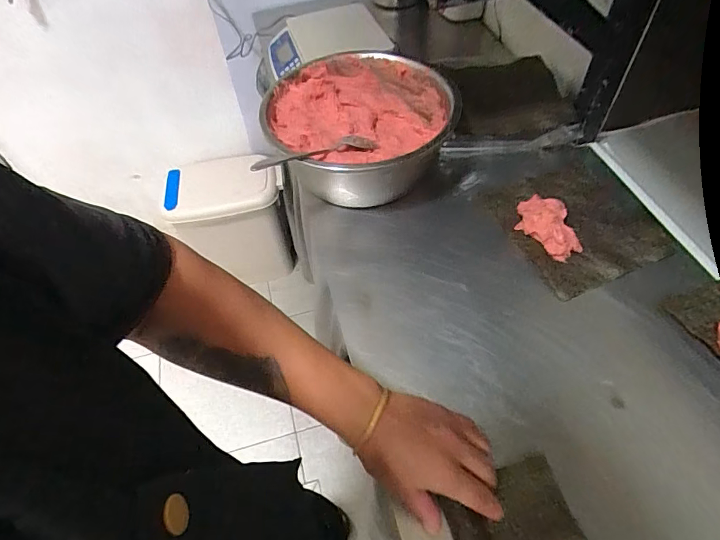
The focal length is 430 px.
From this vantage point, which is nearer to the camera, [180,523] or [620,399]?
[180,523]

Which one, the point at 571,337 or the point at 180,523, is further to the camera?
the point at 571,337

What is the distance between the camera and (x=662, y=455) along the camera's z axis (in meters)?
0.447

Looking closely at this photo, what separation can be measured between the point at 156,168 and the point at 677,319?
132.1 centimetres

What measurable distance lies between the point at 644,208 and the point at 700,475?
369 mm

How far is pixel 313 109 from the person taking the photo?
672mm

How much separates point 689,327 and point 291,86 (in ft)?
2.112

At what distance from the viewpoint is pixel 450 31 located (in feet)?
3.398

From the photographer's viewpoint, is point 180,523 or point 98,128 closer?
point 180,523

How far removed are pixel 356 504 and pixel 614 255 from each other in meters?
0.939

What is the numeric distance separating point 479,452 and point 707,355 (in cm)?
31.7

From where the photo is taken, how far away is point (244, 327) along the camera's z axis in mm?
374

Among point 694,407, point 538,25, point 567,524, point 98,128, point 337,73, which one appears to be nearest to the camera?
point 567,524

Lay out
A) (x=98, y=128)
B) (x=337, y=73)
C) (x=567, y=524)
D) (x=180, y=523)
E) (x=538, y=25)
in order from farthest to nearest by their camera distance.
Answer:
(x=98, y=128), (x=538, y=25), (x=337, y=73), (x=567, y=524), (x=180, y=523)

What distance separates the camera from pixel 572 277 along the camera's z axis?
580mm

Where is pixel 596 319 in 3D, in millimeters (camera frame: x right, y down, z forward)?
(293, 62, 540)

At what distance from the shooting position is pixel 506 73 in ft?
2.624

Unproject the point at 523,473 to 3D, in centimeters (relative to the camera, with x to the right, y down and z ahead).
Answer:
(16.7, 20.8, 44.4)

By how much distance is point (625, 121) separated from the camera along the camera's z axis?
29.73 inches

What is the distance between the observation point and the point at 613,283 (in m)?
0.570

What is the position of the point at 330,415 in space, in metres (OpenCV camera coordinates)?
(-0.026, 0.130, 0.388)

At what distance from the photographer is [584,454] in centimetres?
45.0

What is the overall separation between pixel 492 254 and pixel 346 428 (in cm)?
34.4
